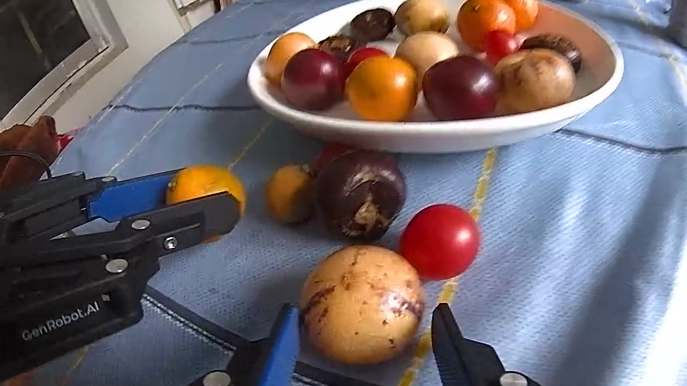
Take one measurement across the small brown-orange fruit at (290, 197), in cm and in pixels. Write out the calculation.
Actual span ≈ 3.0 cm
Edge pixels: (290, 164), (290, 225)
Span in pixels = 225 - 164 = 61 px
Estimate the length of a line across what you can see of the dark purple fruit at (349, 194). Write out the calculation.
Actual span ≈ 3.9 cm
Edge pixels: (314, 192), (405, 199)
Span in pixels = √((405 - 314)² + (199 - 192)²) = 91 px
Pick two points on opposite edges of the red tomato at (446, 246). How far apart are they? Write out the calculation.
Actual span ≈ 2.9 cm
Edge pixels: (416, 213), (467, 269)
Span in pixels = √((467 - 416)² + (269 - 213)²) = 76 px
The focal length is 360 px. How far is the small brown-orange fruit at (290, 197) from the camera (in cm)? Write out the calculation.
Depth = focal length × actual span / span in pixels = 360 × 3.0 / 61 = 17.7 cm
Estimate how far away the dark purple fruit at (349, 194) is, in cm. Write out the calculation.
Depth = focal length × actual span / span in pixels = 360 × 3.9 / 91 = 15.4 cm
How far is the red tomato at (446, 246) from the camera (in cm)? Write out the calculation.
Depth = focal length × actual span / span in pixels = 360 × 2.9 / 76 = 13.7 cm
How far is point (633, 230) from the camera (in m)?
0.136
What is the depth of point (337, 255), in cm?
12.5
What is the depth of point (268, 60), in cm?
22.6
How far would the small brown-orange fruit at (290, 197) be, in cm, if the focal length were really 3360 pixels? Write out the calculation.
Depth = focal length × actual span / span in pixels = 3360 × 3.0 / 61 = 165.2 cm
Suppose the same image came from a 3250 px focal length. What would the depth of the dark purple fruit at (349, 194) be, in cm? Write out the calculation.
Depth = focal length × actual span / span in pixels = 3250 × 3.9 / 91 = 139.3 cm
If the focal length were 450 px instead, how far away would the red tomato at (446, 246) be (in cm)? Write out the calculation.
Depth = focal length × actual span / span in pixels = 450 × 2.9 / 76 = 17.2 cm
